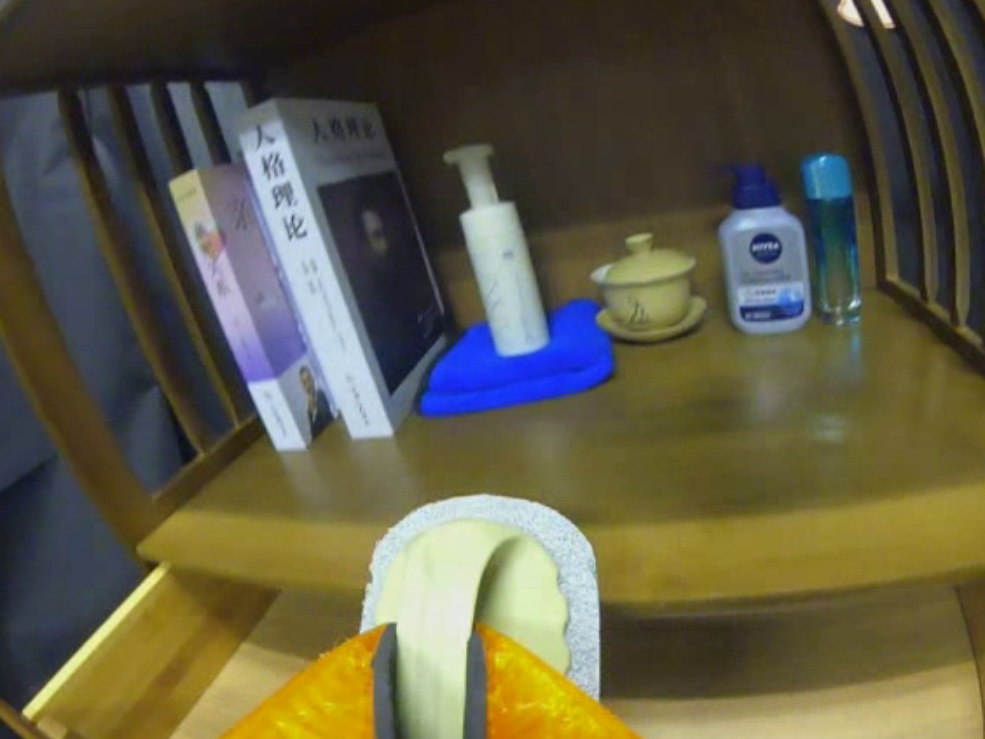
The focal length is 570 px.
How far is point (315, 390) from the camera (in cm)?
41.4
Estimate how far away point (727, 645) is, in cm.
26.3
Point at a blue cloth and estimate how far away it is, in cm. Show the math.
Location: (479, 381)
Edges: (427, 383), (607, 338)
Size in the image = √((607 - 427)² + (383 - 338)²) = 186 px
True size ≈ 12.8 cm
Distance = focal length × true size / size in the image = 570 × 12.8 / 186 = 39.2 cm
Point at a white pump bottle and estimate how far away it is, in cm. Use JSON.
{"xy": [488, 224], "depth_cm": 38.7}
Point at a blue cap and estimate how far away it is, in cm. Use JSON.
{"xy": [828, 166], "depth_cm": 28.7}
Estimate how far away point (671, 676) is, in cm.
25.8
